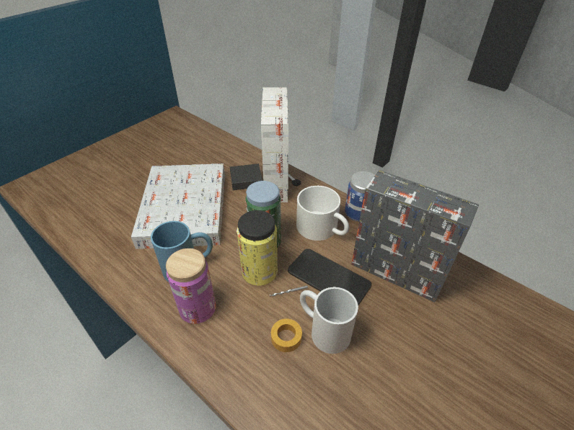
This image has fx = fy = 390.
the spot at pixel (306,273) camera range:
782 mm
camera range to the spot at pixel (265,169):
875 mm
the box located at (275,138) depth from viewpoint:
819 mm
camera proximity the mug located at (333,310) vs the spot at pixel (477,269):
The mug located at (333,310)
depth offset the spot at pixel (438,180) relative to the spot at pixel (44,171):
1400 mm
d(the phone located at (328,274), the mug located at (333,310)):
98 mm
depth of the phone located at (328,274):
779 mm
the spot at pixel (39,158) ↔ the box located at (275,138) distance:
650 mm
